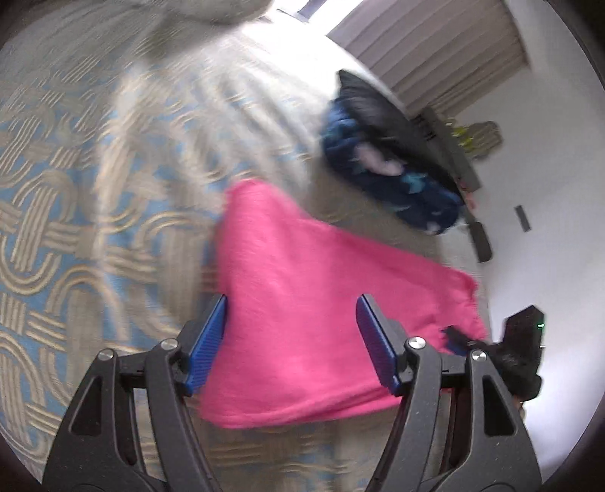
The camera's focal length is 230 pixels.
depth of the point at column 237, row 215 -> 142 mm
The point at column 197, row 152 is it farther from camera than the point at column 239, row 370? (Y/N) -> Y
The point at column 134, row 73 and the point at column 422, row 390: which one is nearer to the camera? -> the point at column 422, row 390
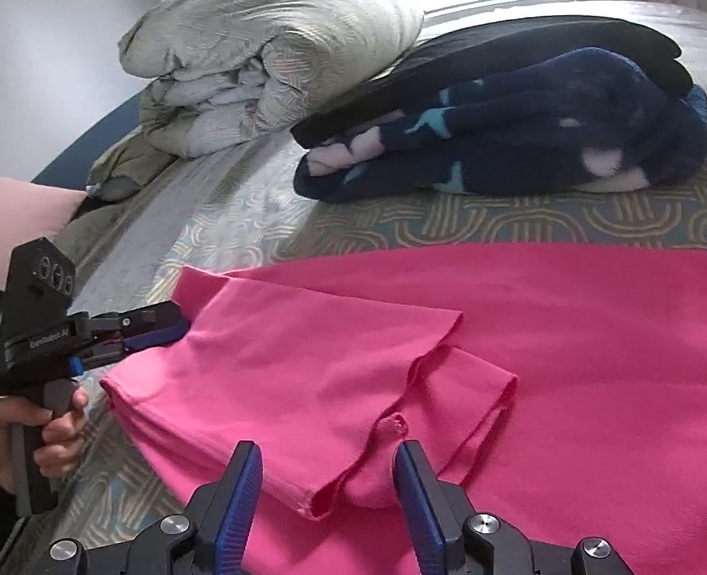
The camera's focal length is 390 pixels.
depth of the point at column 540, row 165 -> 206 mm
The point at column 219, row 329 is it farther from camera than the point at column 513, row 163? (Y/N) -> Y
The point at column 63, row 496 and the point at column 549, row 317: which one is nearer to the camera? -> the point at column 549, row 317
